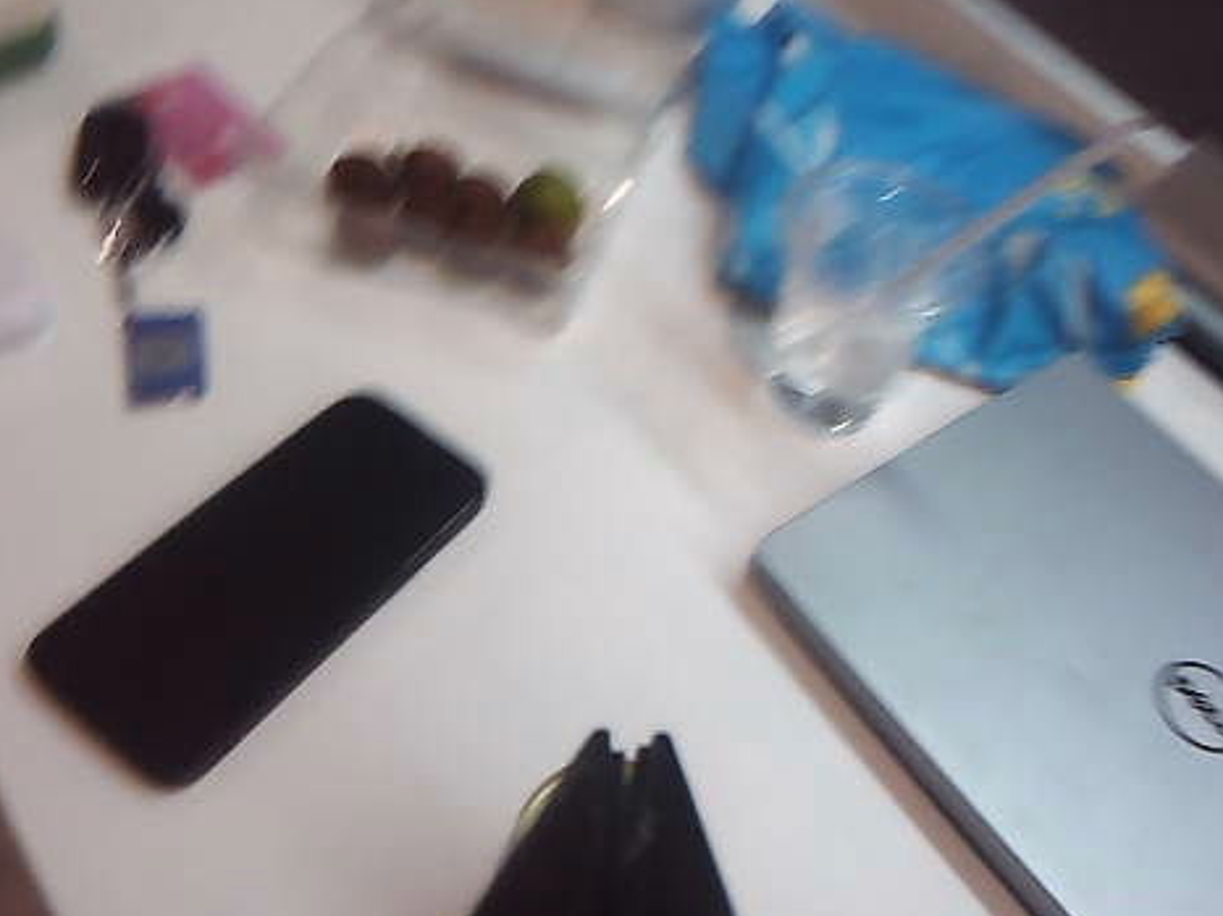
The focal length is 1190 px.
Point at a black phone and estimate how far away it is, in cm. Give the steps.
Position in the image: (179, 652)
Edges: (95, 729), (414, 425)
Size in pixels = sqrt((414 - 95)^2 + (729 - 425)^2) = 441 px
Physical size ≈ 16.1 cm
Depth = focal length * physical size / size in pixels = 1190 * 16.1 / 441 = 43.4 cm
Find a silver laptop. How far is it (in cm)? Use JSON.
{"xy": [1145, 704], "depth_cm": 48.5}
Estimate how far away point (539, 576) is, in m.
0.493
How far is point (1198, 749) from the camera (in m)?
0.476
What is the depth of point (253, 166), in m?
0.618
